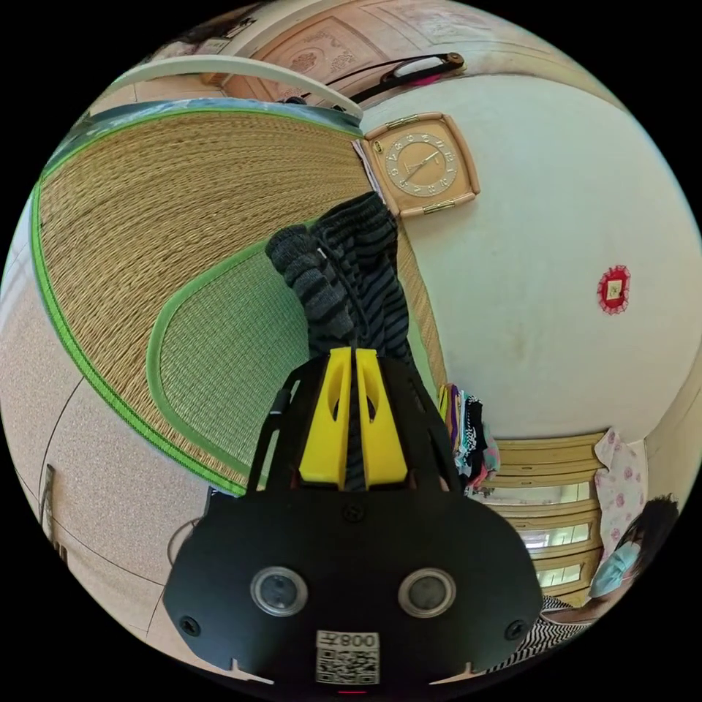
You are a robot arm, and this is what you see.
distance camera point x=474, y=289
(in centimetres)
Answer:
104.0cm
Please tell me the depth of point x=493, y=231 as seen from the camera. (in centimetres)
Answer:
77.2cm
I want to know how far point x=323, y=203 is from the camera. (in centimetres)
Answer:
45.5cm
